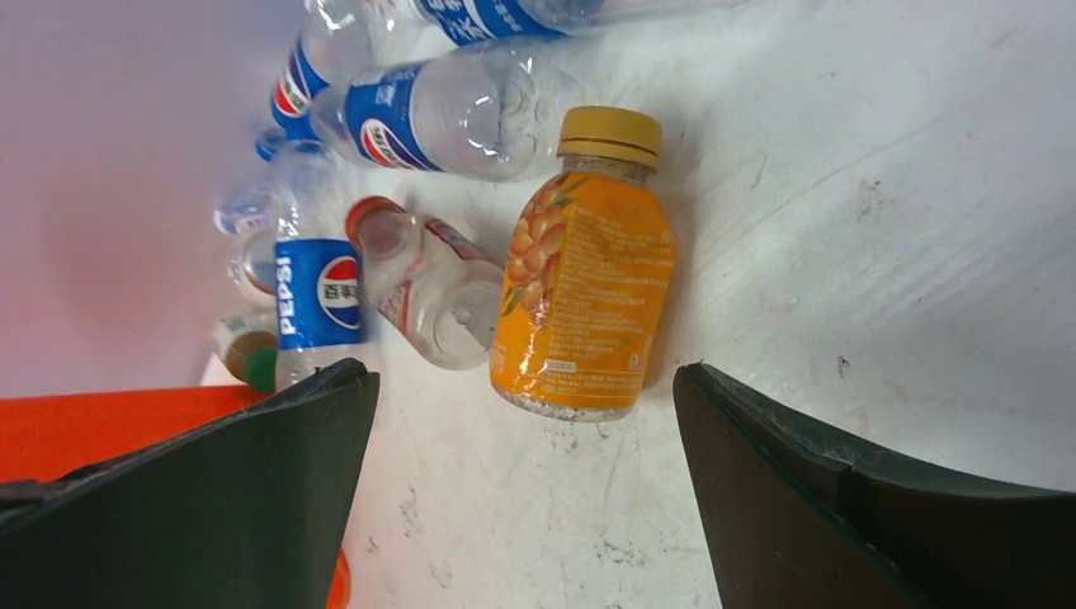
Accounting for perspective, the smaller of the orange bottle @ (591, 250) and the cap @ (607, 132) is the cap.
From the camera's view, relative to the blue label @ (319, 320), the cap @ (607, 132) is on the right.
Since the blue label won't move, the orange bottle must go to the left in the image to meet it.
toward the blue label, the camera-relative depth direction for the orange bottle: farther
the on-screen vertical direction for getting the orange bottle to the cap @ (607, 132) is up
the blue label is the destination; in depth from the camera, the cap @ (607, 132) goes farther
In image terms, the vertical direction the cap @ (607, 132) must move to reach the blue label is down.
